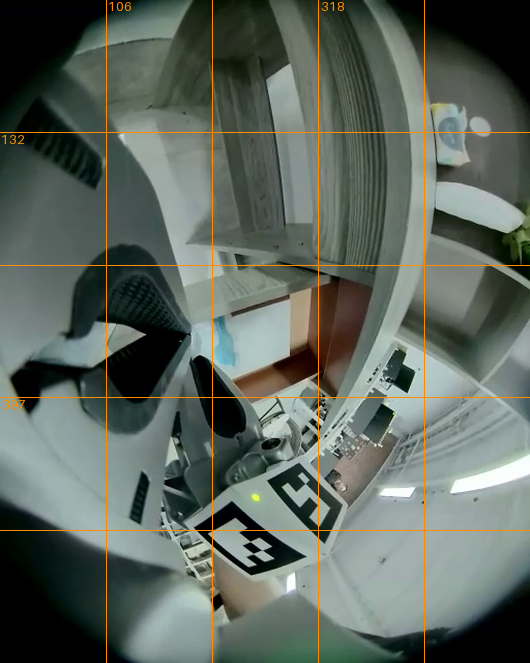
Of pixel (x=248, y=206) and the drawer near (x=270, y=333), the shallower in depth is the drawer near (x=270, y=333).
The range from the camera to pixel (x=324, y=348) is 24.9 cm.
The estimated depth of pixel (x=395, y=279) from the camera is 6.1 cm.
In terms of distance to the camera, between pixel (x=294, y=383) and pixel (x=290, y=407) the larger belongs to pixel (x=290, y=407).
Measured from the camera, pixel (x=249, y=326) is 20.2 cm away.
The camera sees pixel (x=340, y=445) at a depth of 178.8 cm.
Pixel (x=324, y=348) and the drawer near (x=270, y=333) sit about 9.8 cm from each other.
